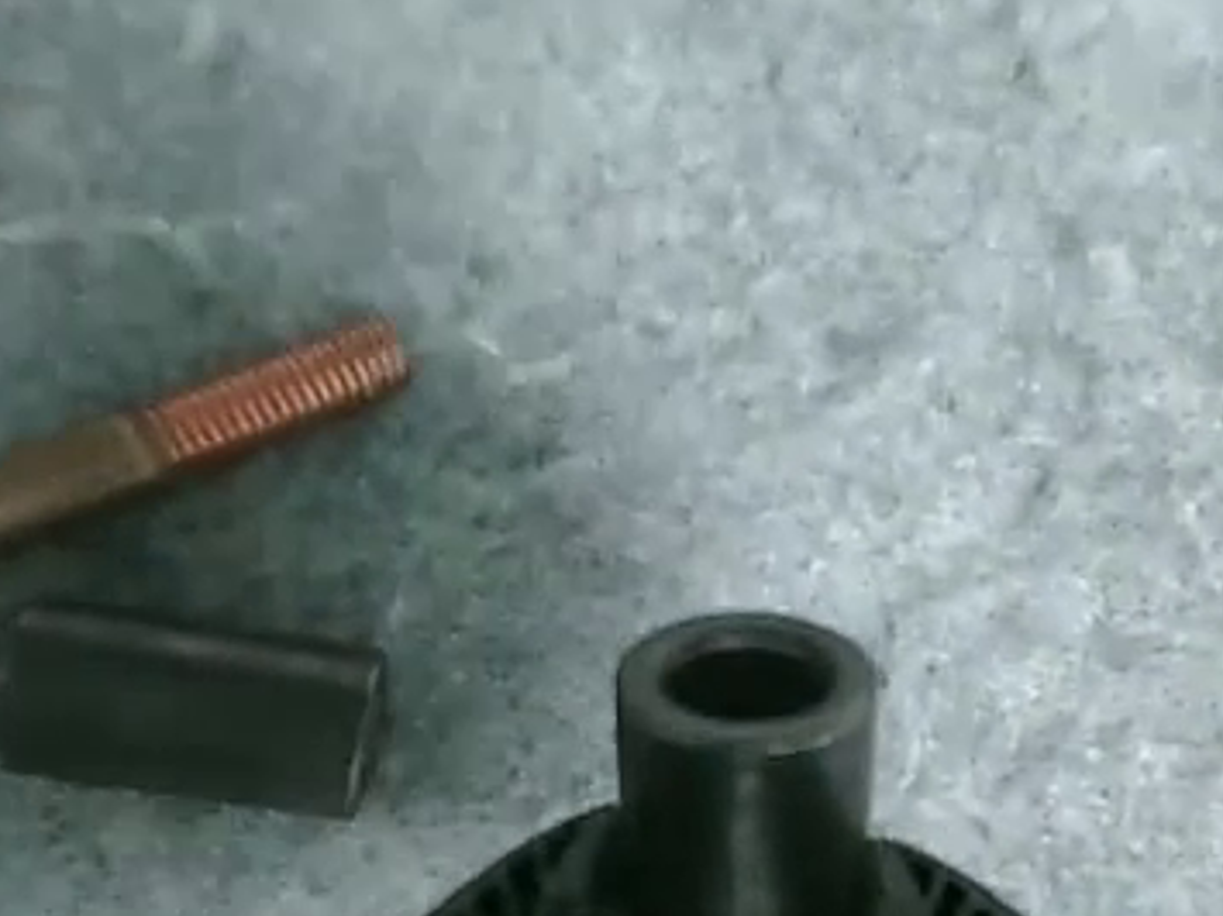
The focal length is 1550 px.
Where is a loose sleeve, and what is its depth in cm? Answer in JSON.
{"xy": [191, 707], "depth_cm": 14.9}
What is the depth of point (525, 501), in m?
0.175
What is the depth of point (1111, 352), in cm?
19.6
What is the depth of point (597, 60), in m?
0.189
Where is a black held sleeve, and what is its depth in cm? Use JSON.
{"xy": [745, 786], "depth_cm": 10.7}
